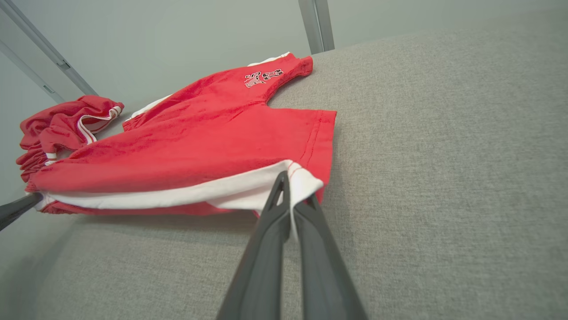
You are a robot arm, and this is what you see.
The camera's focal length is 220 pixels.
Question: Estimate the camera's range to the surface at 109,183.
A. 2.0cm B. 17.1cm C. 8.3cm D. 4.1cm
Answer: B.

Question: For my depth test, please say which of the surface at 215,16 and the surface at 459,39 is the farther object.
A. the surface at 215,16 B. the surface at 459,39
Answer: A.

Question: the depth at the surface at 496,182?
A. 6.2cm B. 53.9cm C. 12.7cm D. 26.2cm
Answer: C.

